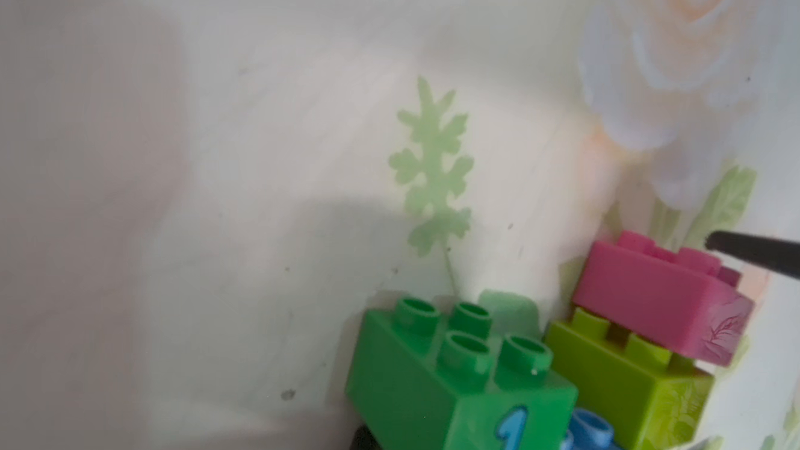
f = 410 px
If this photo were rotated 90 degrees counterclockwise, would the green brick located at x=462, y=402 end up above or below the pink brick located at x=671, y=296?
below

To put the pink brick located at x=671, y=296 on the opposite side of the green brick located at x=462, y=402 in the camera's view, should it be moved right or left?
left

